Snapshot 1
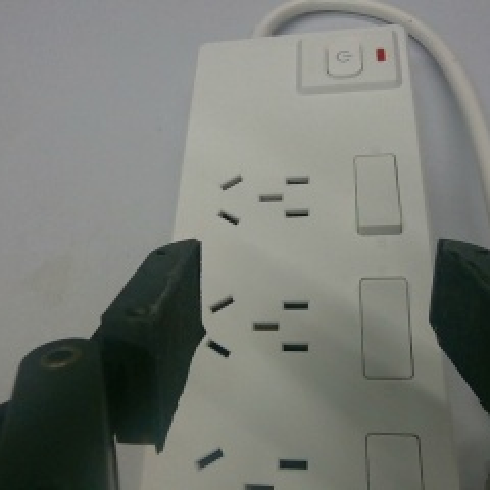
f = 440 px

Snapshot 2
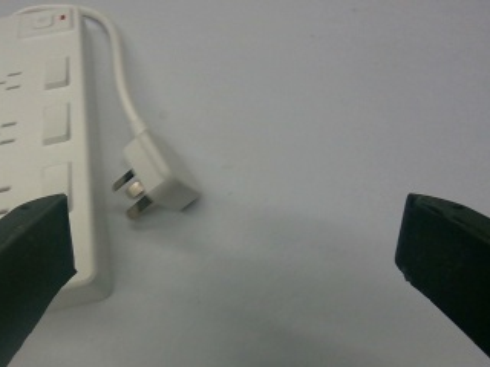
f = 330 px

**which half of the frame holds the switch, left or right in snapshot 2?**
left

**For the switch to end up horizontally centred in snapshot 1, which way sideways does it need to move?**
left

